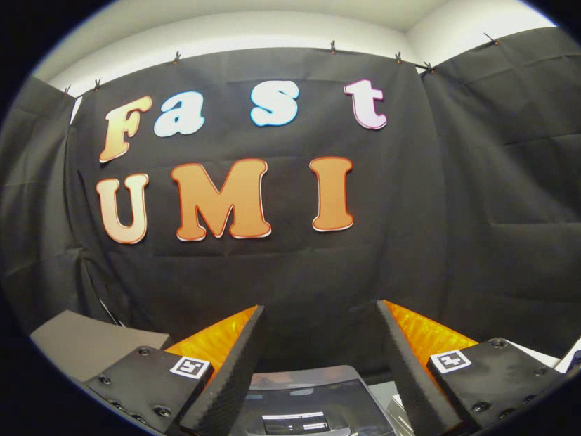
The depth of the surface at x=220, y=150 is 33.3 inches.
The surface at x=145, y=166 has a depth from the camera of 32.6 inches.
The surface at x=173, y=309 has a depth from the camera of 34.8 inches.
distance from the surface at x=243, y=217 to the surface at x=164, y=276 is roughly 18.8 inches
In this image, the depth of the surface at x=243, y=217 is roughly 33.7 inches.
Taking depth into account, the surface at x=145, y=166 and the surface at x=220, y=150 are 14.0 inches apart.
